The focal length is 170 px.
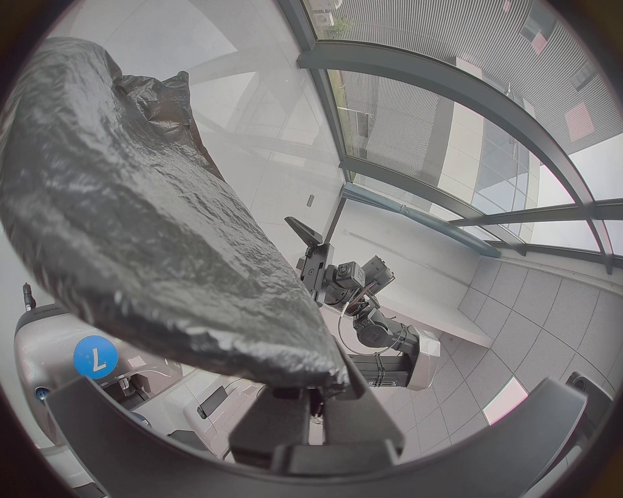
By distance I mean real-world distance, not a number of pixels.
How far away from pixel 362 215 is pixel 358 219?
0.354 ft

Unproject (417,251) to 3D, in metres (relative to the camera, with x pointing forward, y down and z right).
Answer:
(2.563, 0.018, 1.784)

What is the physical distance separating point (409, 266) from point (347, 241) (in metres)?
1.151

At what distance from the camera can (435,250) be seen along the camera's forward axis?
2.467 metres

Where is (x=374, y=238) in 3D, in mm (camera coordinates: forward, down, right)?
(2773, -198, 1073)

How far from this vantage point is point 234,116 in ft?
1.542

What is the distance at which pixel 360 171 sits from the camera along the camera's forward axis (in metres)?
1.863

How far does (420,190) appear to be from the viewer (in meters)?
1.692

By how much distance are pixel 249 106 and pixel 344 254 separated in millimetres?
2638

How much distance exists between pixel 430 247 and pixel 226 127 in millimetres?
3091

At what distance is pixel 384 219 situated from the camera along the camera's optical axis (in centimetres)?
270.7

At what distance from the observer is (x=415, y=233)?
2563mm

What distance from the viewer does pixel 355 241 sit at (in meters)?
2.869

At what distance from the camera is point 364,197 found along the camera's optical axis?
2.577m

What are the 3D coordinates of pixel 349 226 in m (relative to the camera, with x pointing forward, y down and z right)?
(2.891, -0.417, 0.650)

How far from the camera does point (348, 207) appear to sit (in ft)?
9.447

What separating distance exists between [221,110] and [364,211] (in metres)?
2.683

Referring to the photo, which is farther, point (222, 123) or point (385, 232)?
point (385, 232)

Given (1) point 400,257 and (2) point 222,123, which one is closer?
(2) point 222,123

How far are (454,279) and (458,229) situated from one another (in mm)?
909
